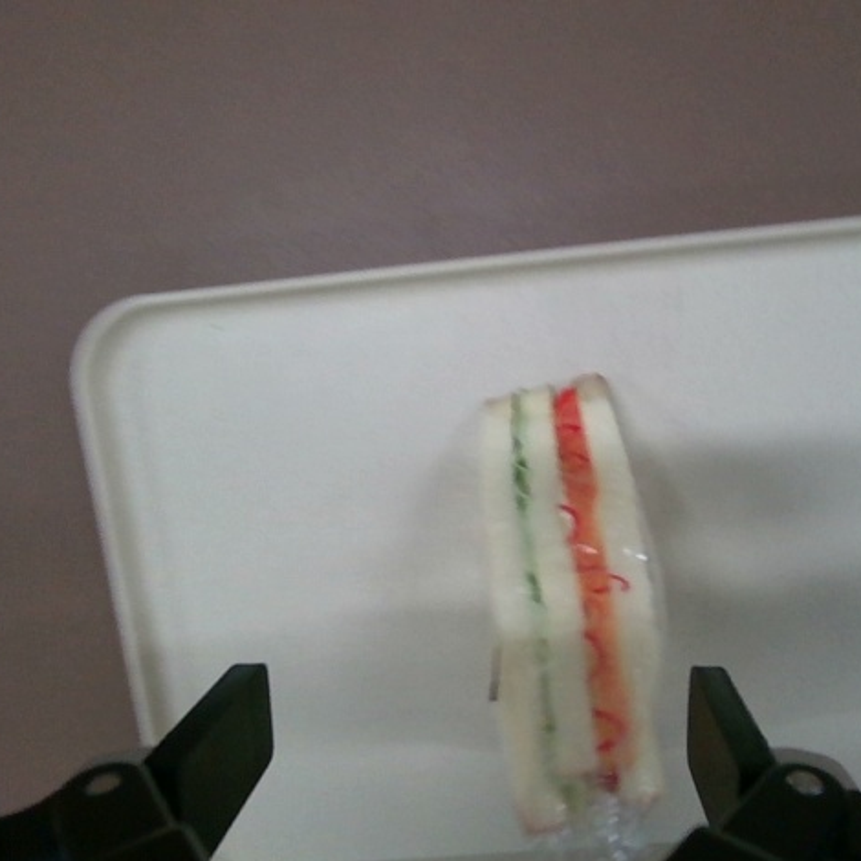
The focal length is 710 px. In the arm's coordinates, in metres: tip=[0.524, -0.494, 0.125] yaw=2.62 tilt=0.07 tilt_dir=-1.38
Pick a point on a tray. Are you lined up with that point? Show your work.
Tray: at (277, 460)
Where the gripper would land: (503, 604)
Offset right in the picture: about -0.096 m
Offset up in the picture: about 0.035 m
Picture right, in the arm's axes = (cos(yaw), sin(yaw)) = (cos(2.62), sin(2.62)) = (-0.867, 0.498)
Picture up, in the arm's axes = (-sin(yaw), cos(yaw)) = (-0.498, -0.867)
Move = offset right * picture right + offset up * picture up = -0.096 * (-0.867, 0.498) + 0.035 * (-0.498, -0.867) = (0.066, -0.078) m
Goal = tip + move = (0.524, -0.494) + (0.066, -0.078) = (0.590, -0.572) m
Length of the move = sqrt(0.066^2 + (-0.078)^2) = 0.102 m
Lined up (within 0.02 m)? 0.102 >= 0.02, so no
